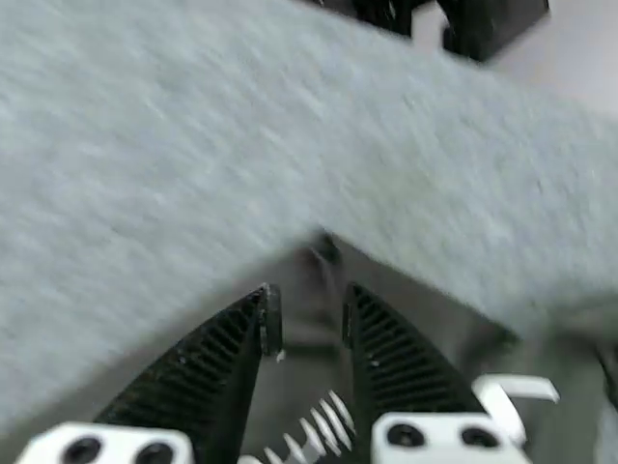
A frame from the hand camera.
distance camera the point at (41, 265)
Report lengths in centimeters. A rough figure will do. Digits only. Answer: 17
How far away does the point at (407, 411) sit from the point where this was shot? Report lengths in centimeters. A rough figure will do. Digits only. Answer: 8
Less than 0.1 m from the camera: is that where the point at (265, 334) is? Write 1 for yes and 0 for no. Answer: 0
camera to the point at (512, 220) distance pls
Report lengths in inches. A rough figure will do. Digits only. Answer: 9
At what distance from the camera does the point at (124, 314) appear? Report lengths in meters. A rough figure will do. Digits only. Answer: 0.17
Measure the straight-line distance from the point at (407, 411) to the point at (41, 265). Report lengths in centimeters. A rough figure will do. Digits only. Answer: 15
